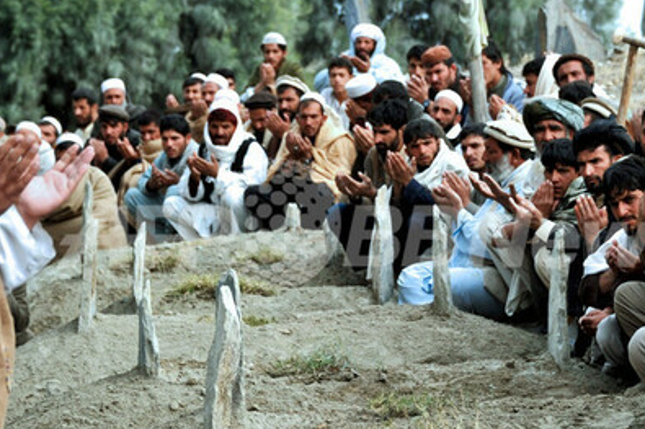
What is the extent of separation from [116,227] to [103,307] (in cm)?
195

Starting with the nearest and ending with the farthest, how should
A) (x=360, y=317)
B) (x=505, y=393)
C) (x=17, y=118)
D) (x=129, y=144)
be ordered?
(x=505, y=393) < (x=360, y=317) < (x=129, y=144) < (x=17, y=118)

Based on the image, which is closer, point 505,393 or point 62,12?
point 505,393

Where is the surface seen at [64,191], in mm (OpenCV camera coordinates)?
(-741, -66, 4126)

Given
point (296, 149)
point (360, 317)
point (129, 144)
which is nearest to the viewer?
point (360, 317)

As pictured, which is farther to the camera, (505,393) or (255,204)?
(255,204)

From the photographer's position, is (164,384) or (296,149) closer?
(164,384)

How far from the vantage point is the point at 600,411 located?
733cm

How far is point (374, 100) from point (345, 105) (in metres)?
0.84

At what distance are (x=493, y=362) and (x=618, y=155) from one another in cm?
148

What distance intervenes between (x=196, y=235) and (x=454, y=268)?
409 centimetres

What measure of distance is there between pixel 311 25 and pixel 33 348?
2230 centimetres

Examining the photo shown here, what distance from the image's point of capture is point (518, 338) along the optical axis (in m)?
9.20

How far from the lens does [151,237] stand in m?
14.5

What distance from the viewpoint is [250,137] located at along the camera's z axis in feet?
43.4

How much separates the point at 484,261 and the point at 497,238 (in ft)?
2.25

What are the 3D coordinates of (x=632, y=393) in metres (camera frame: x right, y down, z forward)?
(1.65, 0.95, 7.50)

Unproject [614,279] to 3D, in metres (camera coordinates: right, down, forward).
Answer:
(1.61, 0.36, 7.78)

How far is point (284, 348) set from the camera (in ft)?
31.1

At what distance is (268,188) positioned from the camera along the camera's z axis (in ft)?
43.2

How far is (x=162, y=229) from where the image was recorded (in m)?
14.4

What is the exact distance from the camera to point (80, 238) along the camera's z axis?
13.6m

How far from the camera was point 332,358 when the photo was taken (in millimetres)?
9062
